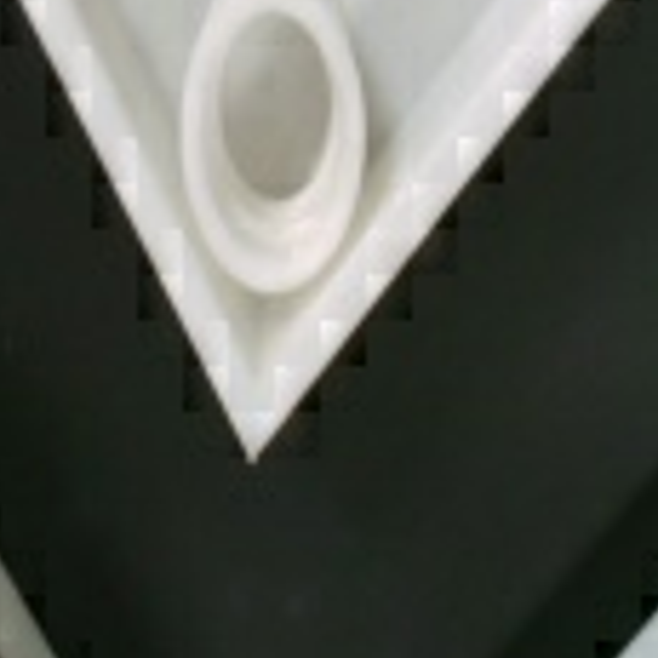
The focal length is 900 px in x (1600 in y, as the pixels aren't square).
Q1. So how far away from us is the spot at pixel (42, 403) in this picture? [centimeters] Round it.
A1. ~19 centimeters

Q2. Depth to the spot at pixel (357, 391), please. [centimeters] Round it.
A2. ~19 centimeters

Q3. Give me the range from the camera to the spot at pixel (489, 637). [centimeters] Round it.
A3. ~21 centimeters

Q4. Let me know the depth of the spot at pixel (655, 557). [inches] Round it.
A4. ~8 inches

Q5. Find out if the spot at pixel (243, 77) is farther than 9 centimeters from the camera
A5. yes

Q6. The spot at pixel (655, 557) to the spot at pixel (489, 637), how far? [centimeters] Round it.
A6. ~4 centimeters

